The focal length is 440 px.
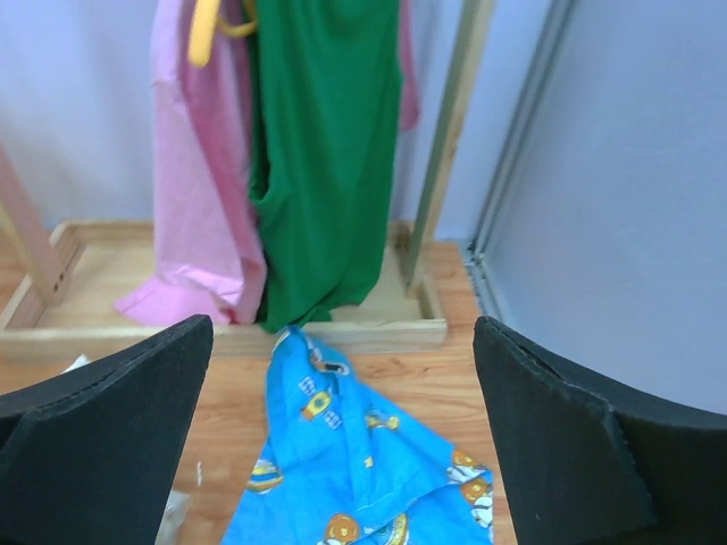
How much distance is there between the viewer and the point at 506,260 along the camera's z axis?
74.9 centimetres

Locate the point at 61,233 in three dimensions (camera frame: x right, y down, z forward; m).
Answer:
(-0.450, -0.055, 0.660)

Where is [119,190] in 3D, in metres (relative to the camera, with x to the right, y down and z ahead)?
(-0.396, -0.131, 0.723)

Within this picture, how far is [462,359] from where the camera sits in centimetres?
62.1

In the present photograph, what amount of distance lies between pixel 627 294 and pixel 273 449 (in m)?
0.407

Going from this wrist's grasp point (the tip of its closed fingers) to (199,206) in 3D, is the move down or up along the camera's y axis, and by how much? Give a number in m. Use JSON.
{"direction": "up", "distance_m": 0.069}

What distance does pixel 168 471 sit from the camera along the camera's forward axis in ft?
0.383

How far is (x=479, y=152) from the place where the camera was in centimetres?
72.0

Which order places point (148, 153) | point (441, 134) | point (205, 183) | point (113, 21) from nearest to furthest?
point (205, 183)
point (441, 134)
point (113, 21)
point (148, 153)

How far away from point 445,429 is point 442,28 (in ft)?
1.721

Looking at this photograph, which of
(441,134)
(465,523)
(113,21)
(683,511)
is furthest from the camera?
(113,21)

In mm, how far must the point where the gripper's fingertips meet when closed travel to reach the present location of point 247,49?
261

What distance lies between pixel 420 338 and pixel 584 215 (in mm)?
259

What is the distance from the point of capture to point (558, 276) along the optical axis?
23.09 inches

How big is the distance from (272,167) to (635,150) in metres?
0.367

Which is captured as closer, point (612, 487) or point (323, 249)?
point (612, 487)

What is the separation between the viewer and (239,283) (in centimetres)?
37.7

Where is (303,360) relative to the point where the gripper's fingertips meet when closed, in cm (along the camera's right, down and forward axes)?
(-5.9, 8.5, 36.2)

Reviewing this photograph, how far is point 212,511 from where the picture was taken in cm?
45.2

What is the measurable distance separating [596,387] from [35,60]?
75.3cm

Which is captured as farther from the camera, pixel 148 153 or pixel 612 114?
pixel 148 153

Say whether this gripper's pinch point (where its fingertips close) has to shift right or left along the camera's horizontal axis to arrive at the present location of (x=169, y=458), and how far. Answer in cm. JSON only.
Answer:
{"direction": "left", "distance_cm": 4.5}

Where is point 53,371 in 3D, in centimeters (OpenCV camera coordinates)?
(-38.5, 12.9, 55.0)

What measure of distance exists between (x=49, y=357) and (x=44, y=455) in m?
0.590

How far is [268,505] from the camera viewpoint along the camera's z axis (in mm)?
458

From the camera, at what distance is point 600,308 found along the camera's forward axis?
1.636 feet

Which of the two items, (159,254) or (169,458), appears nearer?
(169,458)
